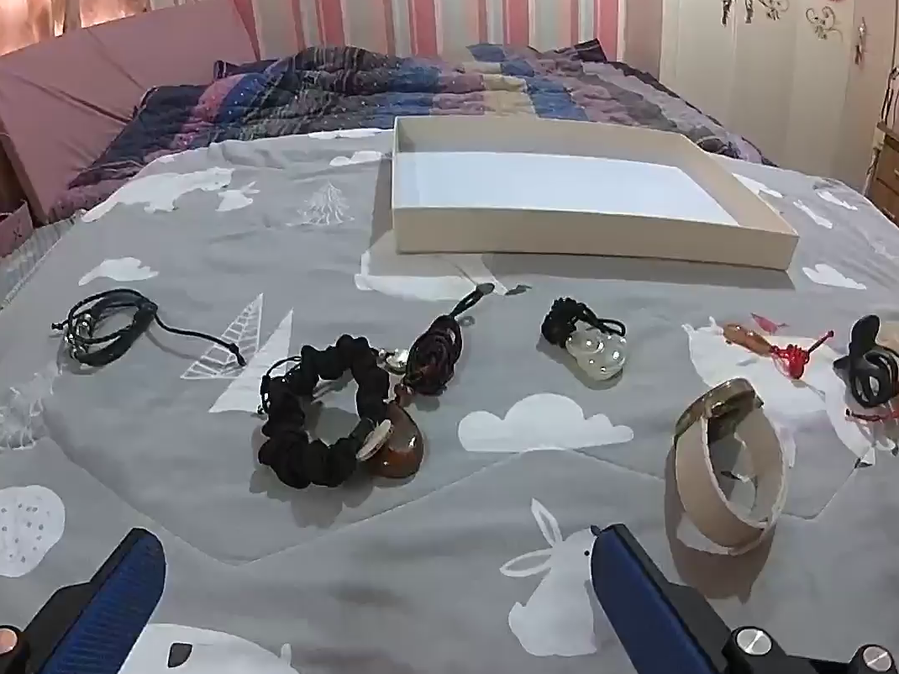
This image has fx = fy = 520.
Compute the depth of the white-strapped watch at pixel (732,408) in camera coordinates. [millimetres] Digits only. 189
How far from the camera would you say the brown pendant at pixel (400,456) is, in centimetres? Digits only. 21.6
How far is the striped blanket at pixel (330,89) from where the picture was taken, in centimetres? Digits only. 165.2
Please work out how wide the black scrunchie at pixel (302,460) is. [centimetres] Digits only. 5.5
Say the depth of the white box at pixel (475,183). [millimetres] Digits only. 427
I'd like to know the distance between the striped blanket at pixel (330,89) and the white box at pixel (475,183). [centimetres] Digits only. 153.8
